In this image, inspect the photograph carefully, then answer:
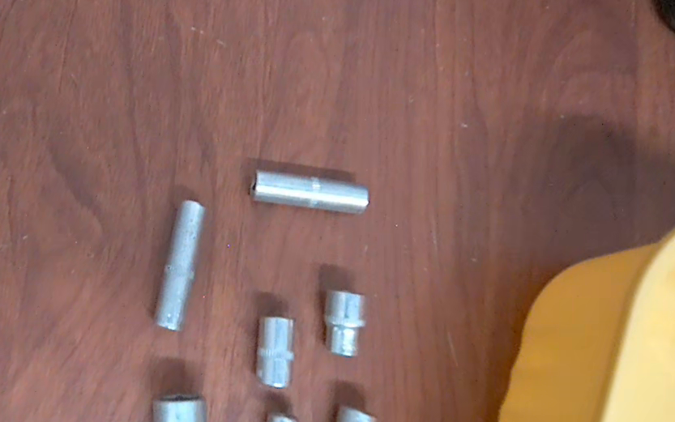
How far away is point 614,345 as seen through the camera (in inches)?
8.00

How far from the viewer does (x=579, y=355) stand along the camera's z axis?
0.217 m

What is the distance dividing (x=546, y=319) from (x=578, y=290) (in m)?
0.018

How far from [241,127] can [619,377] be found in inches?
5.97

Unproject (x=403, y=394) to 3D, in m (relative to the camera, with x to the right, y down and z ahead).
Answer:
(0.023, 0.071, 0.237)

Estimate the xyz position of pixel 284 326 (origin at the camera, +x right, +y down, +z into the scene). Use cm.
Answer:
(-2.2, 4.2, 21.1)

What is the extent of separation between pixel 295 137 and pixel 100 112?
83mm

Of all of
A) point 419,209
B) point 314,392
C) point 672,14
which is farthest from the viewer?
point 672,14

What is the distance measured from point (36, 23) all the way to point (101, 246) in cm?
9.3

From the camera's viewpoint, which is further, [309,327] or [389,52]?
[389,52]

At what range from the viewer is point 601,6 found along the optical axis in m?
0.306

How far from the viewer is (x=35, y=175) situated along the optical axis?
19.5 cm

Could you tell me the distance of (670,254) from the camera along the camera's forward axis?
0.688ft

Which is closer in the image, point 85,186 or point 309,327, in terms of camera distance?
point 85,186

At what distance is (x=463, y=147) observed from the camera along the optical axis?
267mm

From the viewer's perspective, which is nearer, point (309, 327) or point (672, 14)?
point (309, 327)

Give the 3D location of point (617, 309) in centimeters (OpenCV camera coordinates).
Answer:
(8.6, 3.1, 20.9)

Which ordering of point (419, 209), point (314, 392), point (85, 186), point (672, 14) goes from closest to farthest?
point (85, 186), point (314, 392), point (419, 209), point (672, 14)

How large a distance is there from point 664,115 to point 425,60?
4.66 inches

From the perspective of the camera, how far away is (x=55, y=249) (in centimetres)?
19.4

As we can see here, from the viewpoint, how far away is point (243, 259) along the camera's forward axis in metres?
0.221

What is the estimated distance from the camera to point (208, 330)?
21.2 centimetres

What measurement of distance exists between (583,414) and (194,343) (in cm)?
13.2
